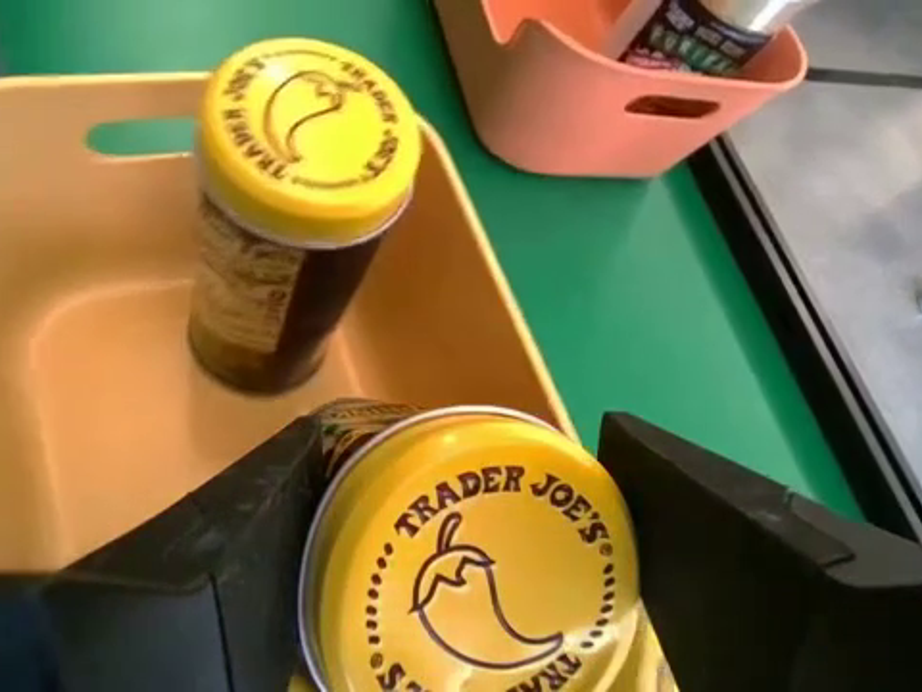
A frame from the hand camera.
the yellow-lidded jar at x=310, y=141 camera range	5.2in
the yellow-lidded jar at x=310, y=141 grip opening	1.7in
